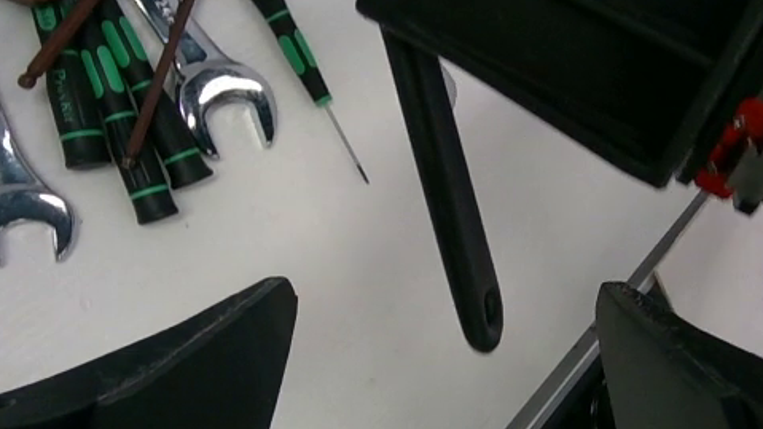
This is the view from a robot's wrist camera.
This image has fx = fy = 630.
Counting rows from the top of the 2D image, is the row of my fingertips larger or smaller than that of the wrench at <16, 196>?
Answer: The row number is larger for the fingertips.
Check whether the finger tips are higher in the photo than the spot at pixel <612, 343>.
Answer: Yes.
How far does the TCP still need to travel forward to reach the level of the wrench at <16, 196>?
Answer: About 8.3 cm along the axis.
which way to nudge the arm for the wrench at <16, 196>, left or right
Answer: Looks like left.
